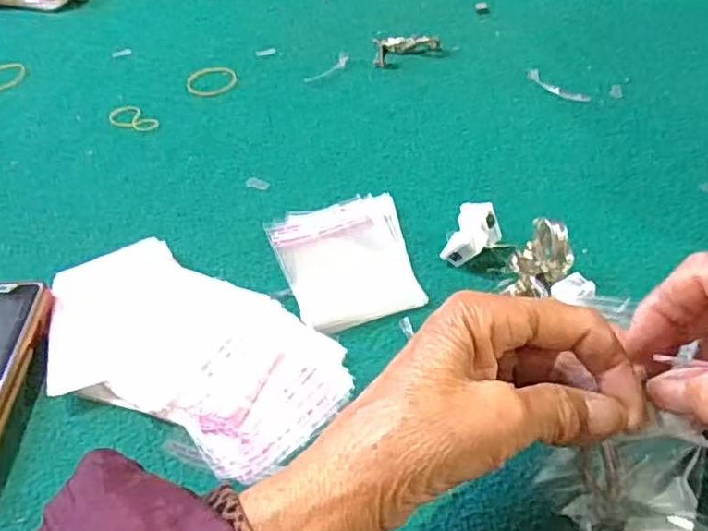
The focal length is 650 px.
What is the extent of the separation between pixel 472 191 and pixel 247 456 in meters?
0.23

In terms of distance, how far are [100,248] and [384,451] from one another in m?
0.29

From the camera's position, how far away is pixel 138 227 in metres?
0.44

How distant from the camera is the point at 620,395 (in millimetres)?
242

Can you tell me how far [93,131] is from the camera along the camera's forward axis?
1.707ft

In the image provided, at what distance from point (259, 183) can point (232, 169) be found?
0.089 feet

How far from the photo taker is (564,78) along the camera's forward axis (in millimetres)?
527

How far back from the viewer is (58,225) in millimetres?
447

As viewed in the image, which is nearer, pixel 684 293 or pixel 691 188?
pixel 684 293

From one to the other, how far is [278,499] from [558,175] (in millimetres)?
315

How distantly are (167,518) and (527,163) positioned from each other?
34.2 cm

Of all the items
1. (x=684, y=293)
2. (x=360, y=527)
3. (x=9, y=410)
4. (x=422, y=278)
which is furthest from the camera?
(x=422, y=278)

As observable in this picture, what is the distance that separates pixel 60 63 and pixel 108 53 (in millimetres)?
44

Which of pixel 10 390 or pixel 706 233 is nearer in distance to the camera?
pixel 10 390

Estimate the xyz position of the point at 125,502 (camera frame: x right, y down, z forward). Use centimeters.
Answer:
(-7.7, 8.0, 21.8)

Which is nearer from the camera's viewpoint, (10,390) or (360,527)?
(360,527)

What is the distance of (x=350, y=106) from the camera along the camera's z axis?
521 mm

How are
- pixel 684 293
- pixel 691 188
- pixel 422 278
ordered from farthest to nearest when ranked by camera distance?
pixel 691 188 > pixel 422 278 > pixel 684 293

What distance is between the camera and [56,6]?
2.237 ft

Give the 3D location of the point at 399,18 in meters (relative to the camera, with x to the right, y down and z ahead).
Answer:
(0.043, -0.234, 0.613)

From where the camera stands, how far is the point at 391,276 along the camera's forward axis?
1.276 ft

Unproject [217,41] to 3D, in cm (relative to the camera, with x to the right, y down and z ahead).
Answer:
(-12.9, -21.3, 61.2)

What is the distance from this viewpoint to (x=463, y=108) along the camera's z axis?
507mm
